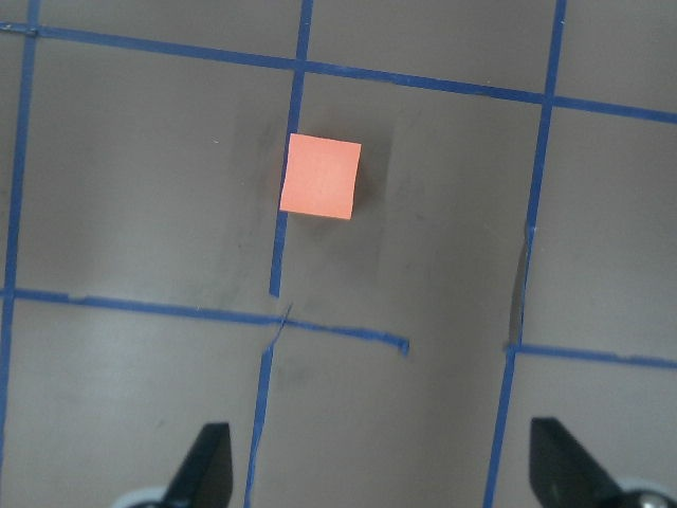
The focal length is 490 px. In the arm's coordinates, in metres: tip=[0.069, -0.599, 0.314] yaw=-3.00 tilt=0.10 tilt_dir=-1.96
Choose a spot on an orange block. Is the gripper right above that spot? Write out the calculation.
Orange block: at (318, 187)
Spot straight below the gripper: (337, 306)
Offset right in the image: about -0.016 m
Offset up in the image: about 0.107 m
Image right, in the arm's axes = (cos(yaw), sin(yaw)) = (cos(-3.00), sin(-3.00)) = (-0.990, -0.141)
Image up, in the arm's axes = (-sin(yaw), cos(yaw)) = (0.141, -0.990)
Move = offset right * image right + offset up * image up = -0.016 * (-0.990, -0.141) + 0.107 * (0.141, -0.990) = (0.031, -0.104) m
New position = tip + move = (0.069, -0.599) + (0.031, -0.104) = (0.100, -0.703) m
Length of the move = sqrt(0.031^2 + (-0.104)^2) = 0.109 m
Lined up (within 0.02 m)? 0.109 >= 0.02, so no
